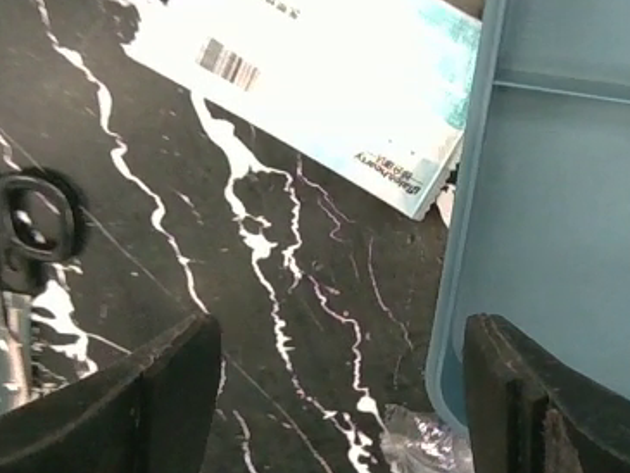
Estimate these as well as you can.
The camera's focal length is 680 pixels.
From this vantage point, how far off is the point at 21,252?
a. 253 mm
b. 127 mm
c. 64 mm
a.
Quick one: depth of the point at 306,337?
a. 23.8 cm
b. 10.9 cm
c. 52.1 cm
a.
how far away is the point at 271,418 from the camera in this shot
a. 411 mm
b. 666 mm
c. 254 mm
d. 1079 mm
c.
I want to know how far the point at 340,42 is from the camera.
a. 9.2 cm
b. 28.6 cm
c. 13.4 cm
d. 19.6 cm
d.
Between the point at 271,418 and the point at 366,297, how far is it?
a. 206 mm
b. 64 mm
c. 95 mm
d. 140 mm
b.
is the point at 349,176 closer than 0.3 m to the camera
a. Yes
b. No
a.
